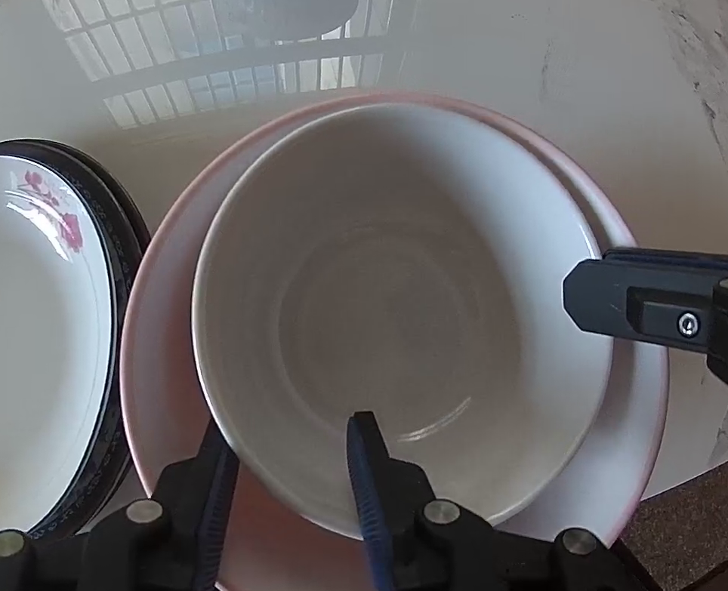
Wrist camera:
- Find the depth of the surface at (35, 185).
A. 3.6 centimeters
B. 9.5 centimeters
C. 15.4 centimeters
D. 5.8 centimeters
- C.
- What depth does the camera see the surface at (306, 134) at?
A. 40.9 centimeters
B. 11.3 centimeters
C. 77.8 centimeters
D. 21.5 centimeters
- B.
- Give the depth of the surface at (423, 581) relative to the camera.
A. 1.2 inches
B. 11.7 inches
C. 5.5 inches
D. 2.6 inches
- D.
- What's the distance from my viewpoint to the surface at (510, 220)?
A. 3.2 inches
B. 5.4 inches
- B.
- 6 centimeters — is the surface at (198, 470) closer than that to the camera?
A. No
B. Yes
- A.
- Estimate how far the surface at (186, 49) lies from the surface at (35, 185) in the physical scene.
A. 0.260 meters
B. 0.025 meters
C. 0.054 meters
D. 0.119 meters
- D.
